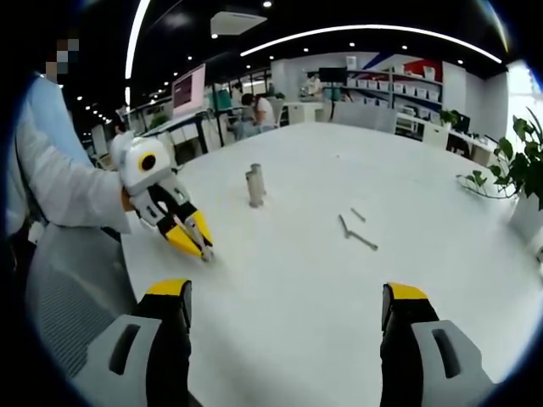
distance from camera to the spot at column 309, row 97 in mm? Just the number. 4255
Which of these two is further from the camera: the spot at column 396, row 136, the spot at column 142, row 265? spot at column 396, row 136
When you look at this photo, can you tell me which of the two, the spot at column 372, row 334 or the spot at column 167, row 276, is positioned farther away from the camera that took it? spot at column 167, row 276
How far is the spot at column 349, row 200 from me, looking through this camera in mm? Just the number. 322
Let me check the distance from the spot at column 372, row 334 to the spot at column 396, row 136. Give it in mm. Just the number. 1009
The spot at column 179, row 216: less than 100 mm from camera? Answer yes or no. No
